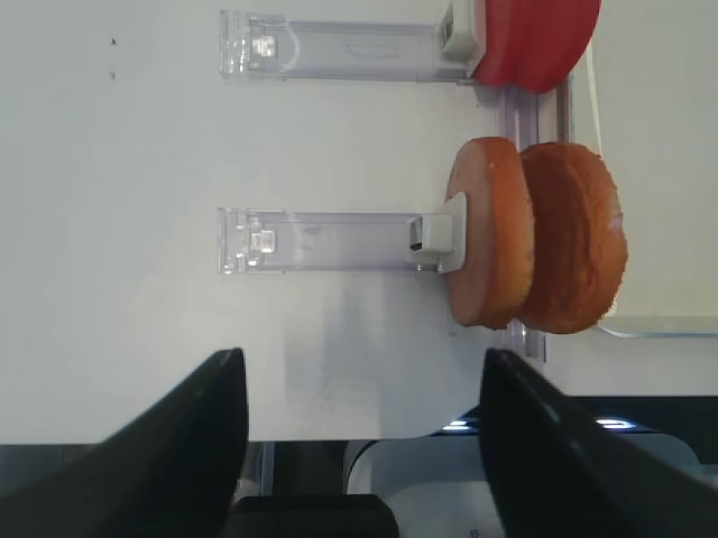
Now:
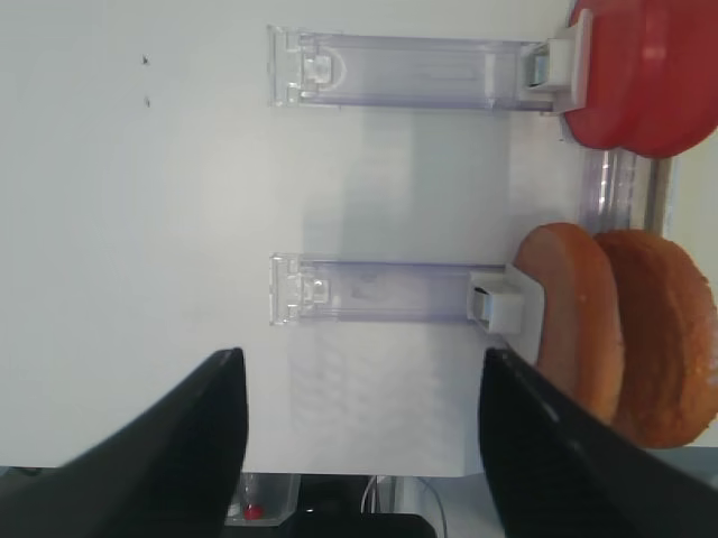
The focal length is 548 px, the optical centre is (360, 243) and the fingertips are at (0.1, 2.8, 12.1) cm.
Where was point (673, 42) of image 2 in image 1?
out of view
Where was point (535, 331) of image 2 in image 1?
[462, 234]
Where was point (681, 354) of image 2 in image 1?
[584, 211]
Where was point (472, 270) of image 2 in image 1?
[410, 217]
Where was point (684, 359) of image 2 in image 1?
[587, 213]
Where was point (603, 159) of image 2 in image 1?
[514, 118]
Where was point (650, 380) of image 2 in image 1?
[566, 254]
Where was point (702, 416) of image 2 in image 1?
[612, 265]
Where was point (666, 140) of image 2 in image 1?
[552, 62]
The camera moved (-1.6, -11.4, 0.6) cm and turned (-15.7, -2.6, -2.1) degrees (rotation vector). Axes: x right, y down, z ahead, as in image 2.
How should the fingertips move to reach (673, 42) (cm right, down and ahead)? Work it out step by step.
In image 1: out of view, so can't triangulate
Depth by eye ≈ 21.6 cm
Right of the camera = (x - centre x) · depth / focal length = (673 - 360) · 21.6 / 548 = 12.3 cm
Down from the camera = (y - centre y) · depth / focal length = (42 - 243) · 21.6 / 548 = -7.9 cm
Offset = (right, down, depth) - fingertips = (12.3, -7.9, 21.6) - (0.1, 2.8, 12.1) = (12.2, -10.7, 9.5) cm
Between the fingers? no
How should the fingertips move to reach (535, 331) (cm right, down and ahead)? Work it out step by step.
In image 1: (462, 234)
Lens distortion: small
With the camera's turn undone = (462, 234) rotated by (15.7, 2.6, 2.1) degrees = (496, 83)
Disparity in y = 83 - 331 = -248 px
Pixels from centre = 83 - 243 = -160 px
Depth = (focal length · move down - pixels from centre · move ahead) / disparity = (548 · (-11.4) - (-160) · 0.6) / (-248) = (-6247.2 - (-96)) / (-248) = -6151.2 / (-248) = 24.8 cm
Right of the camera = (x - centre x) · depth / focal length = (535 - 360) · 24.8 / 548 = 7.9 cm
Down from the camera = (y - centre y) · depth / focal length = (331 - 243) · 24.8 / 548 = 4.0 cm
Offset = (right, down, depth) - fingertips = (7.9, 4.0, 24.8) - (0.1, 2.8, 12.1) = (7.8, 1.2, 12.7) cm
Between the fingers? no
